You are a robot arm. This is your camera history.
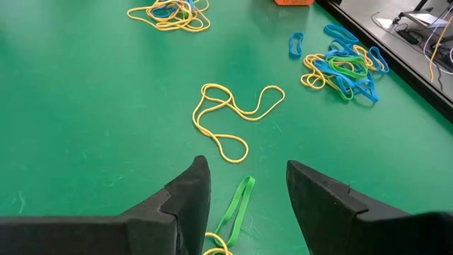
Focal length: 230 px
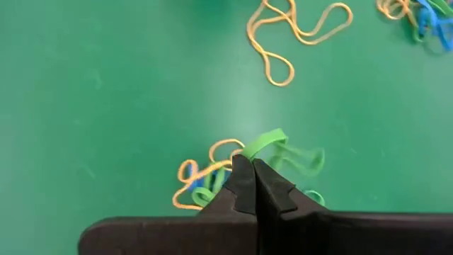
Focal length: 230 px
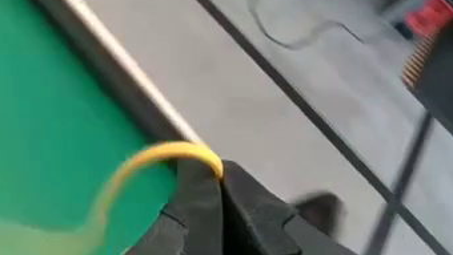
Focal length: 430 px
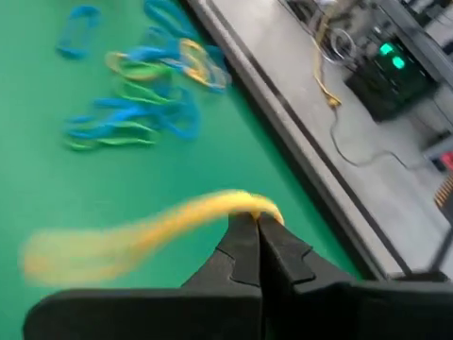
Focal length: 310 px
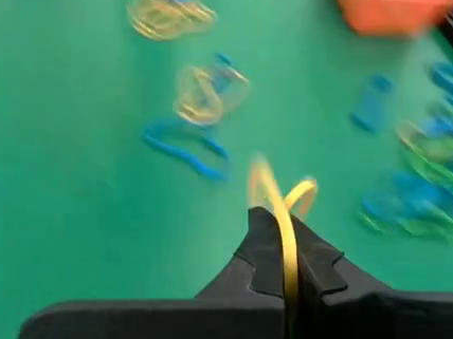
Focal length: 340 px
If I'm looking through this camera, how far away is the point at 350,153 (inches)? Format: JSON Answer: {"estimate_in": 11.8}
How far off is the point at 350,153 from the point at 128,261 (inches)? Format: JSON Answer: {"estimate_in": 8.0}
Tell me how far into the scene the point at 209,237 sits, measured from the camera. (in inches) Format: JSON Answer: {"estimate_in": 9.5}
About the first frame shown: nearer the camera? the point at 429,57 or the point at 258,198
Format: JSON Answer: {"estimate": "point at 258,198"}
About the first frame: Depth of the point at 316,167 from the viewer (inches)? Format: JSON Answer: {"estimate_in": 10.4}
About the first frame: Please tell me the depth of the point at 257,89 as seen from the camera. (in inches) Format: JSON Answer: {"estimate_in": 13.1}
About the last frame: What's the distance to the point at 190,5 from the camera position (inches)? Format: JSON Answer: {"estimate_in": 15.0}
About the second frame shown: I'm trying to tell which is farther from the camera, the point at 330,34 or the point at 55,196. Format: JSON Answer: {"estimate": "point at 330,34"}
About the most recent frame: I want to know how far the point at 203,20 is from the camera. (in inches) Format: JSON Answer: {"estimate_in": 14.7}
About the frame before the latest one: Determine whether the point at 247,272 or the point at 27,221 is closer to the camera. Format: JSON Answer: {"estimate": "point at 247,272"}
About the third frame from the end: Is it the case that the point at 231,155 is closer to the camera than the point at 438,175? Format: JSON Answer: {"estimate": true}
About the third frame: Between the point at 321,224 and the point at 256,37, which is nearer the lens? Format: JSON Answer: {"estimate": "point at 321,224"}
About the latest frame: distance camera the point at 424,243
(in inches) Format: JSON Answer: {"estimate_in": 10.2}
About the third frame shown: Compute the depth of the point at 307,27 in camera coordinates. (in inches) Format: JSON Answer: {"estimate_in": 88.1}
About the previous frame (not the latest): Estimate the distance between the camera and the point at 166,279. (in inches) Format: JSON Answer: {"estimate_in": 9.4}
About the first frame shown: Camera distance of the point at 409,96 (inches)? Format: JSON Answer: {"estimate_in": 14.9}
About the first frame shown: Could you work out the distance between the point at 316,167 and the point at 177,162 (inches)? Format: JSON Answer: {"estimate_in": 6.2}
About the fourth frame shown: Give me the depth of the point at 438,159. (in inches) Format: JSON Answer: {"estimate_in": 100.5}
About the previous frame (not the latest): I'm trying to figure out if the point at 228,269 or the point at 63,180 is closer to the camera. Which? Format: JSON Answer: {"estimate": "point at 228,269"}
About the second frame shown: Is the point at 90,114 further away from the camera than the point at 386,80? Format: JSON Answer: {"estimate": false}
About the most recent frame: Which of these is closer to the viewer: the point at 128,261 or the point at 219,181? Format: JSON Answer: {"estimate": "point at 128,261"}
